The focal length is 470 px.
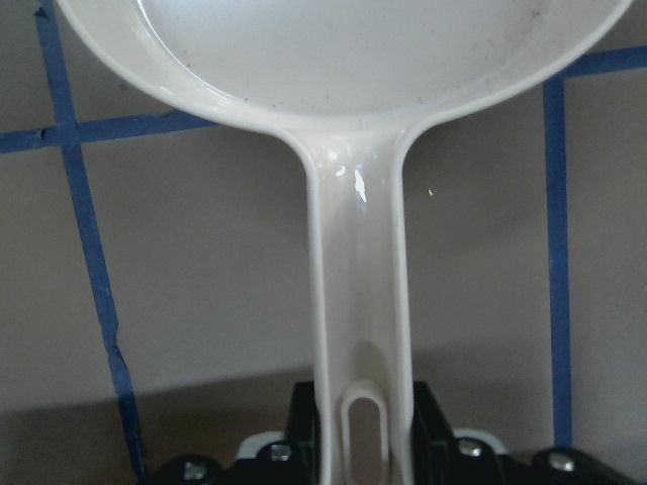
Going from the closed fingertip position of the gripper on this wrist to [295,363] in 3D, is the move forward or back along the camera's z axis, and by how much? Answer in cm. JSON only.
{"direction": "forward", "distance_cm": 9.2}

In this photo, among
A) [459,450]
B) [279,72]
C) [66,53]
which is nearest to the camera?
[459,450]

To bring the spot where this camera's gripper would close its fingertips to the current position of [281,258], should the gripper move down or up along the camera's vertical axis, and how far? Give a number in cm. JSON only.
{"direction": "up", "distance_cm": 5.0}

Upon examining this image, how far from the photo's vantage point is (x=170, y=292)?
0.25 m

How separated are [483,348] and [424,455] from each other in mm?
148

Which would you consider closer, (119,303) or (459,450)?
(459,450)

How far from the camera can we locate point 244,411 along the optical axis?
25.8 cm

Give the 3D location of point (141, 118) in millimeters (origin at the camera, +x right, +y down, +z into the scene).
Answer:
(-90, -61, 230)

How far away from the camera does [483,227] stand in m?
0.24

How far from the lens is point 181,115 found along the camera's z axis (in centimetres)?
23.0

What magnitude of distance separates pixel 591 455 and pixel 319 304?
215 mm

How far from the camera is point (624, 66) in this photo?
0.729 ft

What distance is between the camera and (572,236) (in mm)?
238

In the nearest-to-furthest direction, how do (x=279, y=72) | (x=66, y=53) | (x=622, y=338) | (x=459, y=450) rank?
1. (x=459, y=450)
2. (x=279, y=72)
3. (x=66, y=53)
4. (x=622, y=338)

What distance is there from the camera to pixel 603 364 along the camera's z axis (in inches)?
9.86

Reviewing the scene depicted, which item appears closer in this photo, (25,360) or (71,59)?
(71,59)

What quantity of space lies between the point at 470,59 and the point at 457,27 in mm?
14

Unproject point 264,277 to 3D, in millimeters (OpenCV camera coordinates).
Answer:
(-32, 18, 244)

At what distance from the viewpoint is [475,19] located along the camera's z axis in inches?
7.01

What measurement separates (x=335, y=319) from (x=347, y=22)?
0.12 metres

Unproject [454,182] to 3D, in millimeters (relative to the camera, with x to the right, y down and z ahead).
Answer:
(64, -30, 233)

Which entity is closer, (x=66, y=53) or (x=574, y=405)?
(x=66, y=53)

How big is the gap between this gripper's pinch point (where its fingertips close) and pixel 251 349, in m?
0.10

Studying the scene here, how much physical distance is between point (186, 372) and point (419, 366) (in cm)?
12.5

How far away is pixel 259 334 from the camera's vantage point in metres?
0.25

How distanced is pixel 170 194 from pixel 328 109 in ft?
0.34

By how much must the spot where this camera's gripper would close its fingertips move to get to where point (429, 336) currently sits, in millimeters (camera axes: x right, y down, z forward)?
(43, -8, 89)
